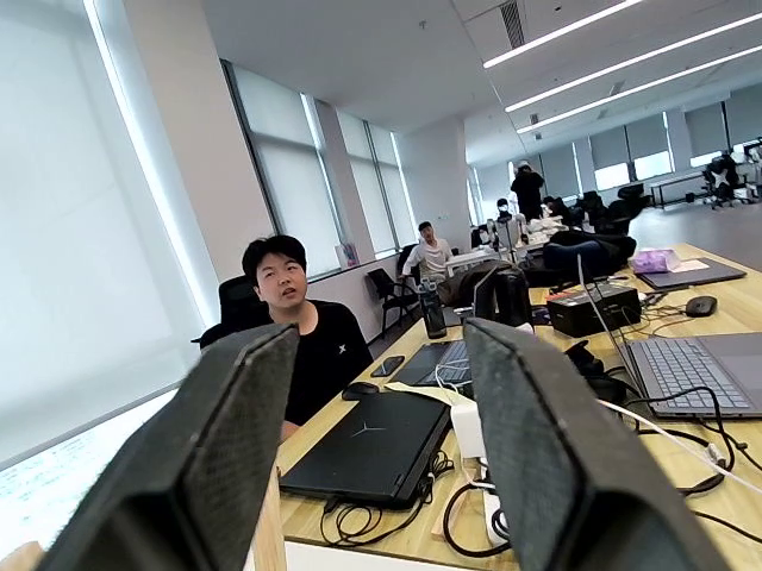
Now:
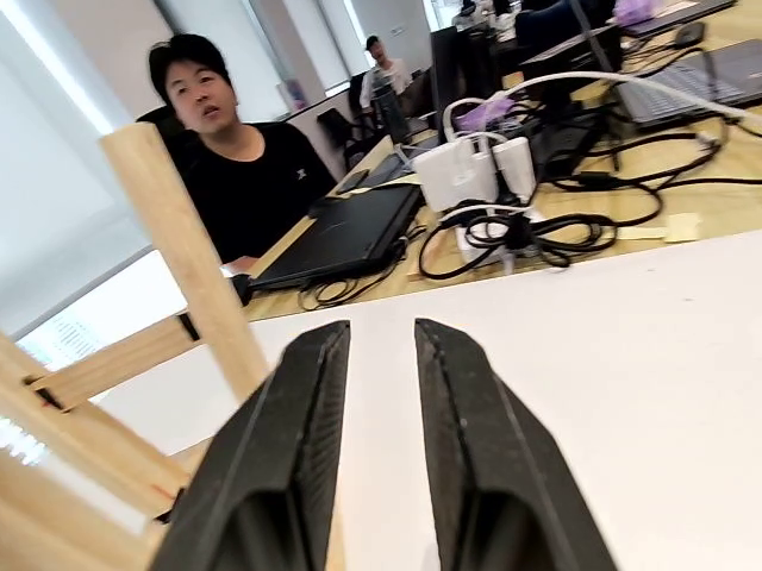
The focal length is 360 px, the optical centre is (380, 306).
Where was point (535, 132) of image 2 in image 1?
hidden
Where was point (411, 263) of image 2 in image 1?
[436, 514]
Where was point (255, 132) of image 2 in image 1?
[313, 309]
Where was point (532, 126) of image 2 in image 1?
hidden
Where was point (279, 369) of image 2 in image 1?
on the gripper
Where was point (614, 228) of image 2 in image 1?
hidden
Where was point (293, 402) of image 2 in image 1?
on the gripper
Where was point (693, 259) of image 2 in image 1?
out of view
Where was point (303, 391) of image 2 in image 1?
on the gripper
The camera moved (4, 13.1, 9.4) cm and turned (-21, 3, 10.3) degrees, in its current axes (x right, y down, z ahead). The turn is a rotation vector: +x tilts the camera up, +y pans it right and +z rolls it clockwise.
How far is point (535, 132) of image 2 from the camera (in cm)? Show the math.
Match in image 1: hidden, so can't triangulate
Depth by eye ≈ 62.2 cm
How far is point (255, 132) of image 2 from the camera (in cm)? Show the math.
Match in image 1: (313, 309)
Lens distortion: small
Without the rotation = (313, 309) rotated by (21, -3, -10.3) degrees = (278, 186)
Disparity in y = 186 - 132 = 54 px
Pixels from centre = 186 - 306 = -120 px
Depth = (focal length * move down - pixels from centre * move ahead) / disparity = (360 * 13.1 - (-120) * 9.4) / 54 = (4716 - (-1128)) / 54 = 5844 / 54 = 108.2 cm
